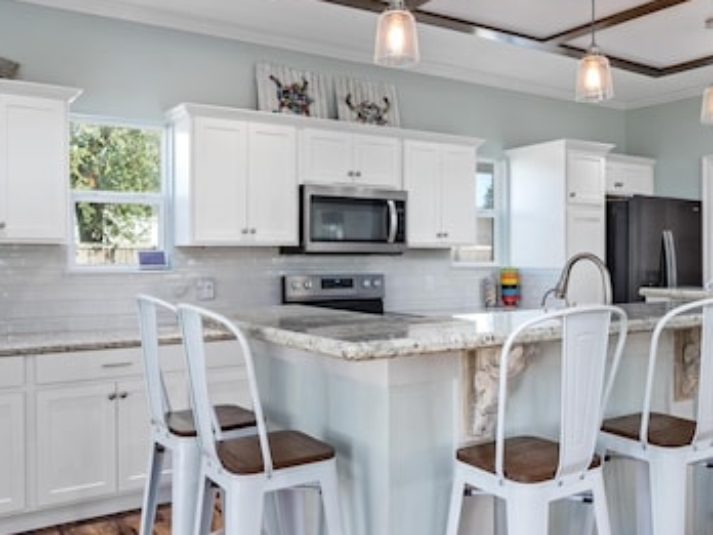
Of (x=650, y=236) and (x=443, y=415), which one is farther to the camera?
(x=650, y=236)

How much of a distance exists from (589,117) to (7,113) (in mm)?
4660

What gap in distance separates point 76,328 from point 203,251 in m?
0.83

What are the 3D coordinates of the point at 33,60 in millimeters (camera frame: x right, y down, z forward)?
(-1662, -1069, 3973)

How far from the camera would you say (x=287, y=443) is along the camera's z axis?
203cm

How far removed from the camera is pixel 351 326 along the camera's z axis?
6.97 feet

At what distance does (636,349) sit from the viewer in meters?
2.49

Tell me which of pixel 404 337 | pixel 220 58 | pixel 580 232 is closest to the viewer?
pixel 404 337

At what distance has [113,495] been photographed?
11.9 ft

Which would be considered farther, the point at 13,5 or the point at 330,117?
the point at 330,117

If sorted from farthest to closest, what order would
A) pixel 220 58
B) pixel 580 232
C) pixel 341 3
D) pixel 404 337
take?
pixel 580 232, pixel 220 58, pixel 341 3, pixel 404 337

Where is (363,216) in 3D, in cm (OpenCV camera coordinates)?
(5, -32, 470)

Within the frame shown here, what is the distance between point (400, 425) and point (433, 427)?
0.11 m

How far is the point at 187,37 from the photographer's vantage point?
14.5 feet

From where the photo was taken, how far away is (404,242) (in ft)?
15.9

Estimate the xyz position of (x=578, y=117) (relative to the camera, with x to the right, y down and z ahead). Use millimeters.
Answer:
(1934, -1295, 6340)

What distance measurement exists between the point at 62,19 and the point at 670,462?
3.67m

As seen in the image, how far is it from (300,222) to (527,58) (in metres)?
2.05

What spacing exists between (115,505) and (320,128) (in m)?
2.38

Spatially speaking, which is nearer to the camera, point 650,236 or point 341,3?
point 341,3

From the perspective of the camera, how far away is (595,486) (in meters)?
1.83

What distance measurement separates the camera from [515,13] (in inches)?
146

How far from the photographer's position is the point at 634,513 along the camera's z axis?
249 cm
